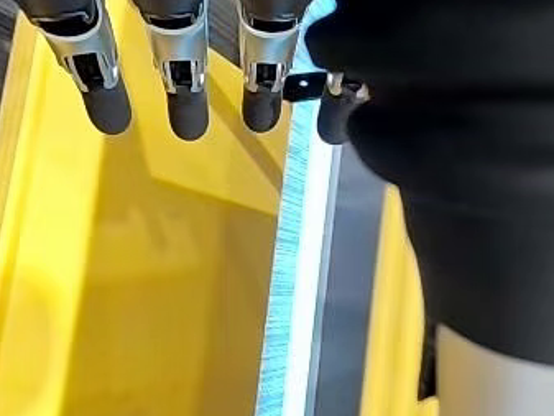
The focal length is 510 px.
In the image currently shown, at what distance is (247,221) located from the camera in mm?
788

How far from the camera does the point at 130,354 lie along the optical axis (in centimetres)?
56.0

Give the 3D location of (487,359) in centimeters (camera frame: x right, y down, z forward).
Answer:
(2.5, 1.8, 6.4)

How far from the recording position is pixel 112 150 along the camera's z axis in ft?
1.850

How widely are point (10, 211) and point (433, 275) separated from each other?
468 mm

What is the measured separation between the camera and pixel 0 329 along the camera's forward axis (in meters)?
0.433

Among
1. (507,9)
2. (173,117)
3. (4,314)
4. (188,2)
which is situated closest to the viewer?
(507,9)

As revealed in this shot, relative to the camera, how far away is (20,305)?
0.451 meters

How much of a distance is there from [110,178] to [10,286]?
0.165 meters

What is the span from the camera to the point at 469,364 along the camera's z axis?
0.066 meters

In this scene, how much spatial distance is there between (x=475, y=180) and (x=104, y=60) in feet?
0.402

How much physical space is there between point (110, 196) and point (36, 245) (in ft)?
0.352

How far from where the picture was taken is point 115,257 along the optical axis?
1.816 ft

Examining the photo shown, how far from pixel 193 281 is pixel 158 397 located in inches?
5.93

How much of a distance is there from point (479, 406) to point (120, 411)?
21.70 inches

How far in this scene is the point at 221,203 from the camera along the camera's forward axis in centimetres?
73.3

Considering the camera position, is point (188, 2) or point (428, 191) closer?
point (428, 191)

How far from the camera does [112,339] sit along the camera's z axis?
538mm

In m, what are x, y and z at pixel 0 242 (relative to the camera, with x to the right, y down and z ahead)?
(-0.250, 0.031, 0.441)

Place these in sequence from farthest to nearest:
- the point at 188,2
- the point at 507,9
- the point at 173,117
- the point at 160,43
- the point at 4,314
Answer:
the point at 4,314 → the point at 173,117 → the point at 160,43 → the point at 188,2 → the point at 507,9

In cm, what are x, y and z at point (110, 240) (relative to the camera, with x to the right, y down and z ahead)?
(-18.3, 3.6, 54.9)

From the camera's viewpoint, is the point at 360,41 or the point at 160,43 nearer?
the point at 360,41
